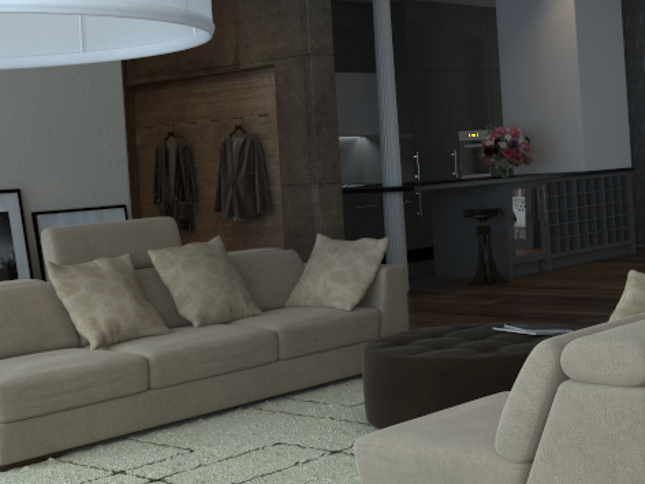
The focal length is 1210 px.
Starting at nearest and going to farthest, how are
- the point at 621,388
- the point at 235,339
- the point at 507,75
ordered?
the point at 621,388, the point at 235,339, the point at 507,75

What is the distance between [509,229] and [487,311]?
7.72 ft

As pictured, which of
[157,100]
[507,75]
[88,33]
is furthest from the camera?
[507,75]

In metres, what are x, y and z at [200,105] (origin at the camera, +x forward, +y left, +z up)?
(10.48, 1.05, 1.17)

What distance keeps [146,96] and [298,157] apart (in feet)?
6.93

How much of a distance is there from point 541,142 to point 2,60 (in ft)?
36.0

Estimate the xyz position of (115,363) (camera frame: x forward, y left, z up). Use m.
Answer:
(5.42, 0.90, -0.52)

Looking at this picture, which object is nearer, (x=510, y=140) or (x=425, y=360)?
(x=425, y=360)

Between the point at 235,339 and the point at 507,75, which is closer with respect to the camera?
the point at 235,339

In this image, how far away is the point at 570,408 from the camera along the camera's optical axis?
3071 millimetres

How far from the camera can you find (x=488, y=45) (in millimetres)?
14765

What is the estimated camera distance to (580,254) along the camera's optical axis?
12.3 meters

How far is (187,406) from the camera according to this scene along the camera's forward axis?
224 inches

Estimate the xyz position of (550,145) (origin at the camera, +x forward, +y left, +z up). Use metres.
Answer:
(12.44, -2.36, 1.00)

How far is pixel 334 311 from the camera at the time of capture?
654 centimetres

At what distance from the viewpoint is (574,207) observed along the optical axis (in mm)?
12136

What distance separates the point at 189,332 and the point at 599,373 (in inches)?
130

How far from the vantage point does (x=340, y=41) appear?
1348 cm

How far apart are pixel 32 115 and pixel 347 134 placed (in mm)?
6310

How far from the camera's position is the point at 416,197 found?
45.2 ft

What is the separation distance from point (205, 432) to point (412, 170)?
857 cm

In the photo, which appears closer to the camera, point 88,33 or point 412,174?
point 88,33

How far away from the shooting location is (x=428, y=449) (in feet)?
11.2
